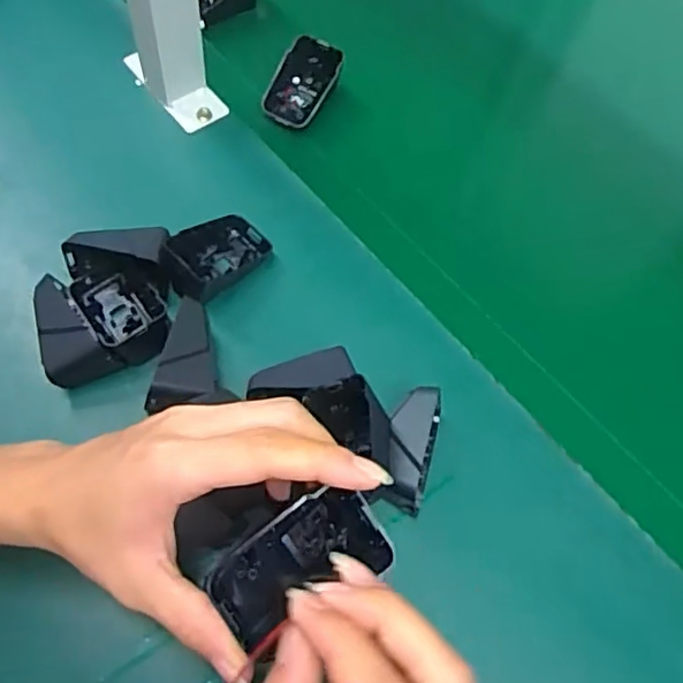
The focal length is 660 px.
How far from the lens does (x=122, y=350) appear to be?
1.279ft

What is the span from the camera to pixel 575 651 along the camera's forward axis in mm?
394

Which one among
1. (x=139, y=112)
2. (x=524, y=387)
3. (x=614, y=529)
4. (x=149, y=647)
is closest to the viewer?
(x=149, y=647)

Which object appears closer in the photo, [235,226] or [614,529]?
[614,529]

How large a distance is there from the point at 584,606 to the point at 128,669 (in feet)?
0.843

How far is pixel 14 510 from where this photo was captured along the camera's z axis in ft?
0.927

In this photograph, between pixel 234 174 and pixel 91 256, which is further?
pixel 234 174

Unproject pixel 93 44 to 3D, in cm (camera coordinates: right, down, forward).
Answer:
(-21.3, -25.5, 54.0)

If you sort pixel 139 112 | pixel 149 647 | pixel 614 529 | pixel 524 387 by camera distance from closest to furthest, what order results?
pixel 149 647 → pixel 614 529 → pixel 524 387 → pixel 139 112

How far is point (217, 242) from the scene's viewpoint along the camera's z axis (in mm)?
461

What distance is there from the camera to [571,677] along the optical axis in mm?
389

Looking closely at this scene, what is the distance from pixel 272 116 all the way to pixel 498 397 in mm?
283

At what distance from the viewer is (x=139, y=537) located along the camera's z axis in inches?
10.23

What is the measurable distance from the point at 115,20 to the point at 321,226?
0.278 metres

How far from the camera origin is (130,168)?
0.494 m

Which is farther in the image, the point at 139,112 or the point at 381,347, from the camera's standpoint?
the point at 139,112

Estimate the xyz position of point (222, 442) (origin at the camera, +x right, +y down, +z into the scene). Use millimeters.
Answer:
(-48, 40, 264)

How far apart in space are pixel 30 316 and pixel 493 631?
0.345 metres

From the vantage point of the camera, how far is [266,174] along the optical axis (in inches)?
19.76

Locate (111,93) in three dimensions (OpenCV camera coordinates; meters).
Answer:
(-0.190, -0.204, 0.521)

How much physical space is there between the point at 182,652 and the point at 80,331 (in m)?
0.188

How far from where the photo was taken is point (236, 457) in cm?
25.8

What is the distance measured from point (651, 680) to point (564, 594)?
0.190ft
